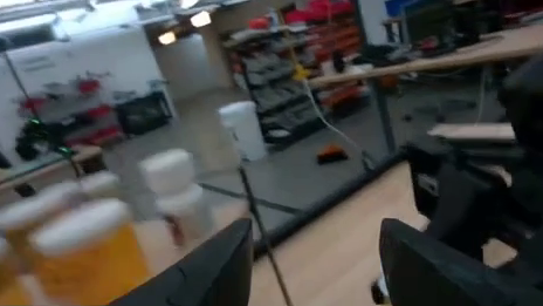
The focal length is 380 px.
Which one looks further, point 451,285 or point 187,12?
point 187,12

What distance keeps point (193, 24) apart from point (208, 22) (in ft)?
0.663

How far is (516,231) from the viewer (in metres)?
0.183

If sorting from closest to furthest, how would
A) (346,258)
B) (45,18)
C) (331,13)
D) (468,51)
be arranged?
(346,258), (468,51), (331,13), (45,18)

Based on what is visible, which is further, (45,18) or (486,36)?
(45,18)

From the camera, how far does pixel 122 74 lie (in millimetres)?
5060

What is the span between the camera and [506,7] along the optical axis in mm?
3410

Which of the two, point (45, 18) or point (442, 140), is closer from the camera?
point (442, 140)

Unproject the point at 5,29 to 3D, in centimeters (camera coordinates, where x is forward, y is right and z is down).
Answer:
(458.4, -309.0, -142.4)

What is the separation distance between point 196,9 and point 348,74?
3343 millimetres

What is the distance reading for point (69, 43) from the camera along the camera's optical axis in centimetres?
483.9

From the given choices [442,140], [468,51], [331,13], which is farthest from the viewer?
[331,13]

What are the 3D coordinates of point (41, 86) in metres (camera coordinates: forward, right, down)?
(4.748, -2.791, -0.806)

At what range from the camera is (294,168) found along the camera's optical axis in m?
3.451

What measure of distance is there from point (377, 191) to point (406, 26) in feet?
9.990

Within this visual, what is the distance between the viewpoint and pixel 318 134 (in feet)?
13.731

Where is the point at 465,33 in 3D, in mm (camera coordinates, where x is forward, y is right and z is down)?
(2407, 1248, -769)

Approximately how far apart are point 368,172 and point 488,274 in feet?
1.994

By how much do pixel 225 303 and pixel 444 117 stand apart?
3.538 meters

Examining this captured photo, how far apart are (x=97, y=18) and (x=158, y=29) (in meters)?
0.734

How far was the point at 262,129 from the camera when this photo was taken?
405.7 cm

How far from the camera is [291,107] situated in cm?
410.0

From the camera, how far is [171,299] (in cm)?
6.1
